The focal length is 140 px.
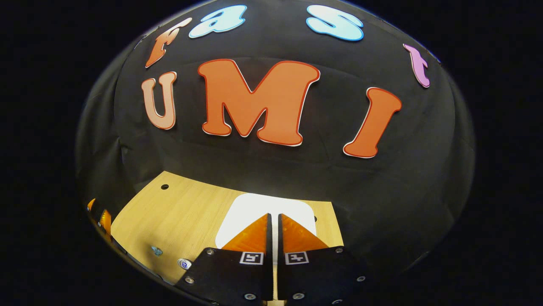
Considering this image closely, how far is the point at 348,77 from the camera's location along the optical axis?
0.287 m

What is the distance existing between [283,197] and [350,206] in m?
0.398

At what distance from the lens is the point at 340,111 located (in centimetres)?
36.1

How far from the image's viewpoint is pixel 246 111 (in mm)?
391

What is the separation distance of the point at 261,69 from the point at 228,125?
0.231 m

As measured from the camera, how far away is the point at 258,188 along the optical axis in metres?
0.621

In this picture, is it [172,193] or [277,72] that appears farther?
[172,193]

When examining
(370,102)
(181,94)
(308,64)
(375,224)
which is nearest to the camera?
(308,64)

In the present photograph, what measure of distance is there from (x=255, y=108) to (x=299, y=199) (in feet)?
1.689

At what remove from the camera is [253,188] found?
622 mm

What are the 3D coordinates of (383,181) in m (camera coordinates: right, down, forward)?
(0.563, 0.141, 0.503)

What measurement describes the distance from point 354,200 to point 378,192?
0.506ft

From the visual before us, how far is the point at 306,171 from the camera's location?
525mm

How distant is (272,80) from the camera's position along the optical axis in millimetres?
326

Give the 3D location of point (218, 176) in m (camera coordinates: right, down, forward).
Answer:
(-0.258, 0.108, 0.606)

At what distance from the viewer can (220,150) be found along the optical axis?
0.501 meters

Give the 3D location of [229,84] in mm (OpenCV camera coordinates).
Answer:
(-126, -241, 337)

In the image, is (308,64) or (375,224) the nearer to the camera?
(308,64)

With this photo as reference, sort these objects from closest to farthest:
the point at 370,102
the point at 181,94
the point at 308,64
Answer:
the point at 308,64
the point at 370,102
the point at 181,94

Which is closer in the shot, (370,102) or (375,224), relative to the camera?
(370,102)

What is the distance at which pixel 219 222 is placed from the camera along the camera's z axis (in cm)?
48.1

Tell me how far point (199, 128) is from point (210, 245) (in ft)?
1.653

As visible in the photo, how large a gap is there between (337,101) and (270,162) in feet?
1.114
